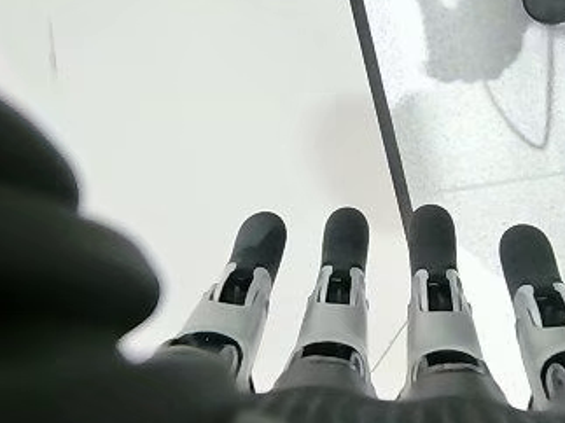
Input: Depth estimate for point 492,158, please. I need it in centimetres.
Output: 57.1 centimetres.
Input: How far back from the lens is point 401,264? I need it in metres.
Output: 0.542 metres.
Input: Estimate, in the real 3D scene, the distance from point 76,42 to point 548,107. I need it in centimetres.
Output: 45.0 centimetres.
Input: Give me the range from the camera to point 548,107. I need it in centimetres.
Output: 53.4 centimetres.
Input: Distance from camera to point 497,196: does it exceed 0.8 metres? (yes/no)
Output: No.
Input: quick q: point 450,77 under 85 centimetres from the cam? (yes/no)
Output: Yes.
